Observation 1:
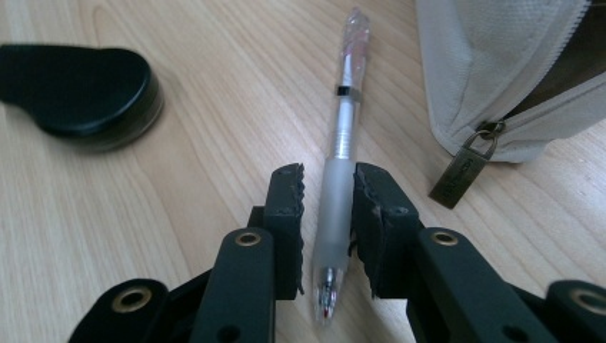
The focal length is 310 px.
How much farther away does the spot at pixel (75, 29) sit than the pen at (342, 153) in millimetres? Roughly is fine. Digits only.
73

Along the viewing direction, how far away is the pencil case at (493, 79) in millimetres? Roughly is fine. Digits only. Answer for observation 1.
86

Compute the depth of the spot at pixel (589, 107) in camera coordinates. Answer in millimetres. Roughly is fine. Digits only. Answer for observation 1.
89

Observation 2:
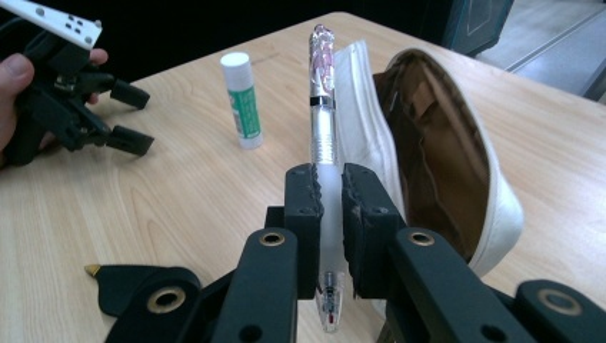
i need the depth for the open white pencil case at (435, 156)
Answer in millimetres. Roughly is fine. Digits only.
214

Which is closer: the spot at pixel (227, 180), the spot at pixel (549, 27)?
spot at pixel (227, 180)

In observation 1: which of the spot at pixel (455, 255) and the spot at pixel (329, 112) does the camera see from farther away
spot at pixel (329, 112)

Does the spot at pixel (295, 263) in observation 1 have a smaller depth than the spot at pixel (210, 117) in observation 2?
Yes

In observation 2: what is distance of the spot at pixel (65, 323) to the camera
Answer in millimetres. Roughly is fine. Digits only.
215

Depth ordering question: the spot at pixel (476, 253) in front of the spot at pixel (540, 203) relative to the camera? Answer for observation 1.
Yes

